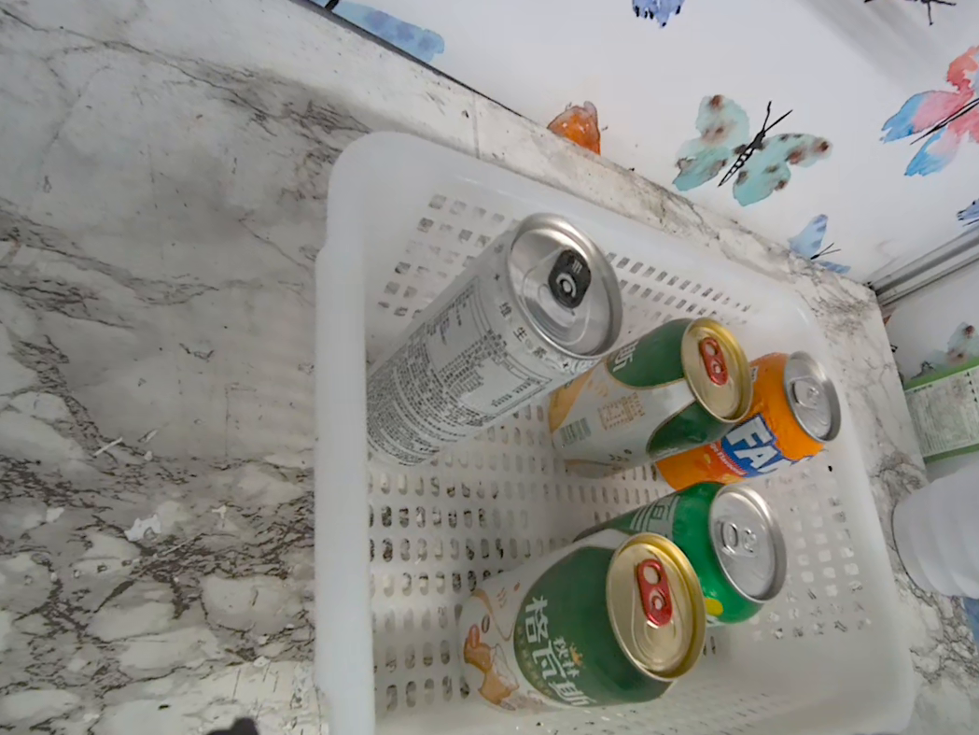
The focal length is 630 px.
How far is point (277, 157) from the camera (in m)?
0.343
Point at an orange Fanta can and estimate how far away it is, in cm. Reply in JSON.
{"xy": [787, 425], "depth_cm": 35.7}
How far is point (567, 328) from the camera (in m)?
0.223
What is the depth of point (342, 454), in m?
0.206
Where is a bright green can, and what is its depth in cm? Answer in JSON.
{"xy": [712, 518], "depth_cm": 28.6}
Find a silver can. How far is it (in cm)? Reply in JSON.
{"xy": [525, 319], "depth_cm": 21.1}
